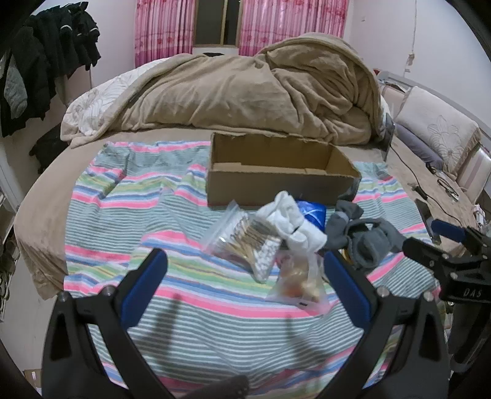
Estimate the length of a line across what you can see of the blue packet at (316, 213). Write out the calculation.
Physical span ≈ 5.1 cm
Edge pixels: (300, 200), (326, 221)
Span in pixels = √((326 - 300)² + (221 - 200)²) = 33 px
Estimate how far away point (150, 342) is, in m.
0.100
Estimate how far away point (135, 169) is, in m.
0.354
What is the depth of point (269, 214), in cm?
23.2
